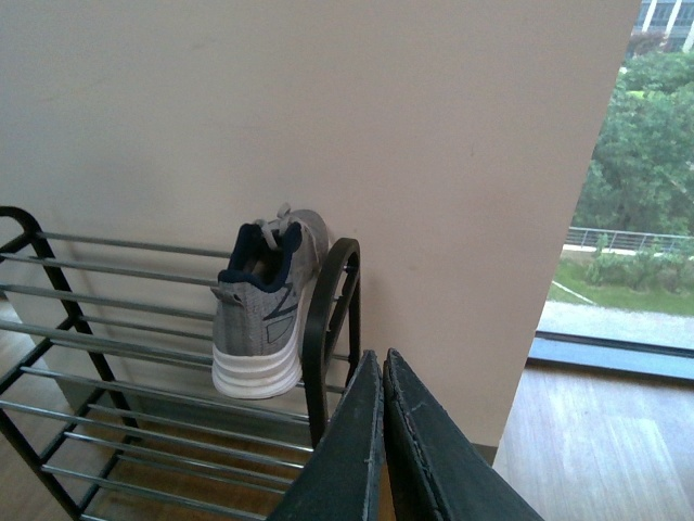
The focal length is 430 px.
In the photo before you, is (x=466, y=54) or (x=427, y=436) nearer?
(x=427, y=436)

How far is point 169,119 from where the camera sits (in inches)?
19.85

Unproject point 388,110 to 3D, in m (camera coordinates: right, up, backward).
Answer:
(0.043, 0.163, -0.452)

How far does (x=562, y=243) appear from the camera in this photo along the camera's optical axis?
0.505 meters

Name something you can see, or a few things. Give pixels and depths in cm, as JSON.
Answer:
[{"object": "sneaker", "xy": [267, 308], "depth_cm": 32.9}]

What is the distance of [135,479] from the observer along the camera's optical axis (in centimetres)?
85.7

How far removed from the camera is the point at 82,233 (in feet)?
2.052

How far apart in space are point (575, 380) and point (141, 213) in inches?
39.61

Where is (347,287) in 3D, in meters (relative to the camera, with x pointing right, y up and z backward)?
(0.000, -0.024, -0.493)

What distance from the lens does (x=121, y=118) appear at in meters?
0.515

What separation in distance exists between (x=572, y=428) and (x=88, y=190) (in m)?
1.016

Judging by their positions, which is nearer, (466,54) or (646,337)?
(466,54)

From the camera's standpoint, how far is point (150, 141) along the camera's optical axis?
0.526m

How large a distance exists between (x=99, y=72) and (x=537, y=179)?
506 millimetres

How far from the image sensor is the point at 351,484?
6.1 cm

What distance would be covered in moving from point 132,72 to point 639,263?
1.100 metres

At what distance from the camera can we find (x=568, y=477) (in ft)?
2.753

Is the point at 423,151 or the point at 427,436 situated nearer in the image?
the point at 427,436
